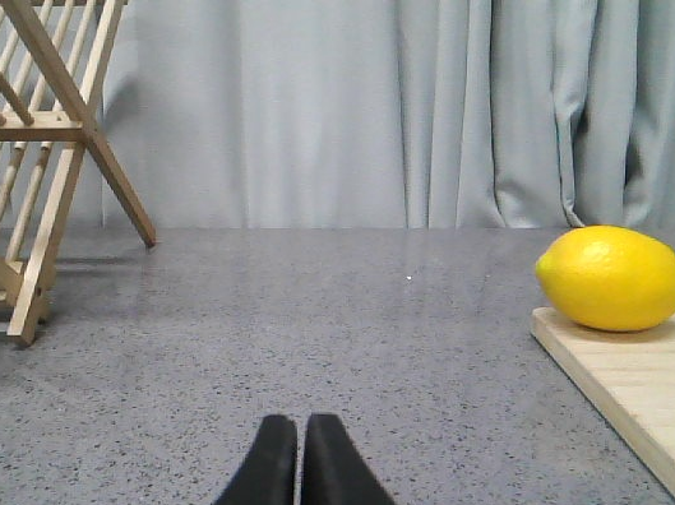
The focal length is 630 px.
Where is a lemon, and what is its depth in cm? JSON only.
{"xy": [611, 277], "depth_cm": 36.7}
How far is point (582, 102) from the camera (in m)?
0.693
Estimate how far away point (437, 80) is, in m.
0.707
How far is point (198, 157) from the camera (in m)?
0.753
